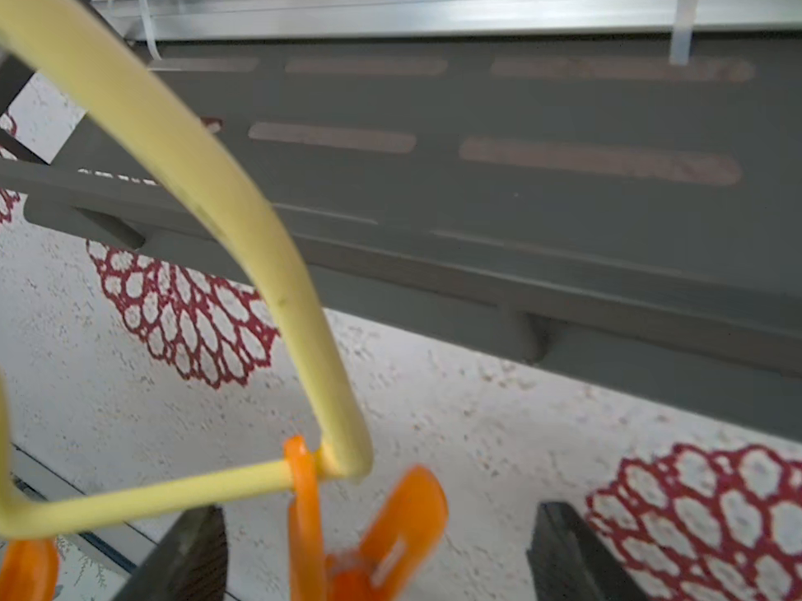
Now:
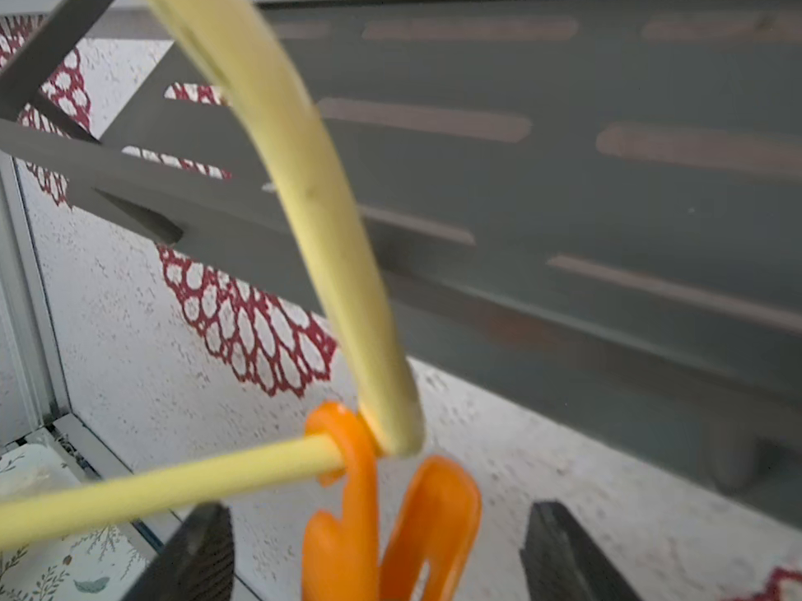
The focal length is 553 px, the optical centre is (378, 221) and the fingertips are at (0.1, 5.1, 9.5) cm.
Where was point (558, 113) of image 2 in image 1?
[435, 130]
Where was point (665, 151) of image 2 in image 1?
[503, 156]
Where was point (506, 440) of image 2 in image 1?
[425, 395]
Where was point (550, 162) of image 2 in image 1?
[430, 168]
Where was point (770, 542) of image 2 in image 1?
[615, 439]
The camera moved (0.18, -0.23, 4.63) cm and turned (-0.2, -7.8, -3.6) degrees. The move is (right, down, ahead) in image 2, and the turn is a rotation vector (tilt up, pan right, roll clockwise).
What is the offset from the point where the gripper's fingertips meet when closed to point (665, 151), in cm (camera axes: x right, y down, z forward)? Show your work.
In image 1: (503, 156)
Lens distortion: small
Without the rotation = (503, 156) rotated by (0.2, 7.8, 3.6) degrees = (589, 162)
Shift in x = 589 - 665 = -76 px
Pixels from centre = 589 - 378 = 211 px
Depth = (focal length * move right - pixels from centre * move ahead) / shift = (553 * 0.18 - 211 * 4.63) / (-76) = (99.54 - 976.93) / (-76) = -877.39 / (-76) = 11.5 cm
Right of the camera = (x - centre x) * depth / focal length = (665 - 378) * 11.5 / 553 = 6.0 cm
Down from the camera = (y - centre y) * depth / focal length = (151 - 221) * 11.5 / 553 = -1.5 cm
Offset = (right, down, depth) - fingertips = (6.0, -1.5, 11.5) - (0.1, 5.1, 9.5) = (5.9, -6.6, 2.0) cm
Would closing now pinch that exact spot? no
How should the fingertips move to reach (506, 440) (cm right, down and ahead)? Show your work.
In image 1: (425, 395)
Lens distortion: small
Without the rotation = (425, 395) rotated by (0.2, 7.8, 3.6) degrees = (491, 401)
Shift in y = 401 - 440 = -39 px
Pixels from centre = 401 - 221 = 180 px
Depth = (focal length * move down - pixels from centre * move ahead) / shift = (553 * (-0.23) - 180 * 4.63) / (-39) = (-127.19 - 833.4) / (-39) = -960.59 / (-39) = 24.6 cm
Right of the camera ~ 5.7 cm
Down from the camera ~ 9.1 cm
Offset = (right, down, depth) - fingertips = (5.7, 9.1, 24.6) - (0.1, 5.1, 9.5) = (5.6, 4.0, 15.1) cm
Would closing now pinch that exact spot? no
